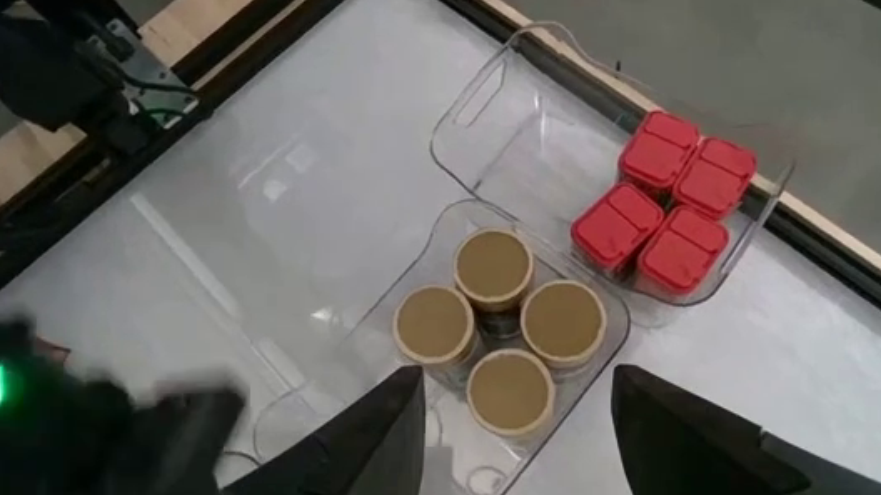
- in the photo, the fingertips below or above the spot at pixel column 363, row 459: above
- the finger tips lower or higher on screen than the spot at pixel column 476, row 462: higher
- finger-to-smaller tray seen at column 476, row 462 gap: 37.4 cm
